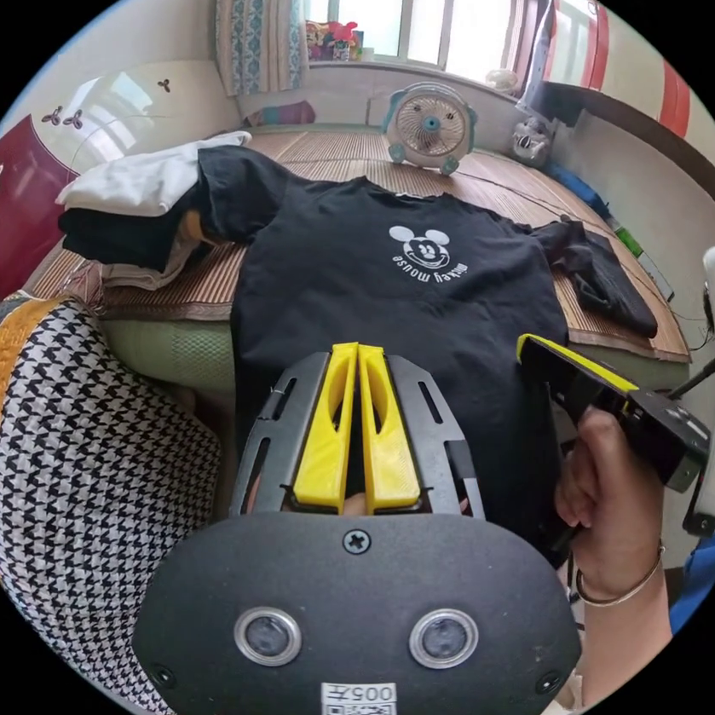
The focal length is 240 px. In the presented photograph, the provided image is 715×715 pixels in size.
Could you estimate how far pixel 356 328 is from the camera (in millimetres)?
333

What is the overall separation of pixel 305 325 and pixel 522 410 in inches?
11.22

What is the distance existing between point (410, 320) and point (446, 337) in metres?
0.060

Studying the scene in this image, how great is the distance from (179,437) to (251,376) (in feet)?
1.382

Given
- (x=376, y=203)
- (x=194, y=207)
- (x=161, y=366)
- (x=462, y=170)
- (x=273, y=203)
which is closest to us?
(x=194, y=207)

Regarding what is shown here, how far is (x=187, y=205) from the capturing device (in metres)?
0.288

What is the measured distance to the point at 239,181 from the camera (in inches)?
14.11

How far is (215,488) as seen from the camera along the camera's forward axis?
2.074 feet

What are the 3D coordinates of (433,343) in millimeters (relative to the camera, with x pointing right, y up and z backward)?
(105, 20, -321)

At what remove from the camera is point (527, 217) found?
1.993 ft

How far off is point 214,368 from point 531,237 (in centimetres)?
78.1

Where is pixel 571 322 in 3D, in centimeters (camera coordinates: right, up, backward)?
(46.1, 7.6, -39.0)

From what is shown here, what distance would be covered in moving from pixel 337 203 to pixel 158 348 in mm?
496

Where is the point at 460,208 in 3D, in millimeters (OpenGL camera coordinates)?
(286, 415, -555)

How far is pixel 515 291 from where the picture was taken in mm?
405

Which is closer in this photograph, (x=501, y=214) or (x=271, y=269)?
(x=271, y=269)

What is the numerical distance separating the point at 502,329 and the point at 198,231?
1.793ft

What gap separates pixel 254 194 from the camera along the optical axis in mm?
400

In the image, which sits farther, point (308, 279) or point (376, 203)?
point (376, 203)

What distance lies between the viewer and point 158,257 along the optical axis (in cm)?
29.4

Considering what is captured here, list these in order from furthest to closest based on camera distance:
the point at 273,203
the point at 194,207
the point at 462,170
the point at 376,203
the point at 462,170
the point at 376,203
the point at 273,203
the point at 194,207

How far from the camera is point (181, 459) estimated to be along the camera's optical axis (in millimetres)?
496

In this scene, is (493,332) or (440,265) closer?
(493,332)
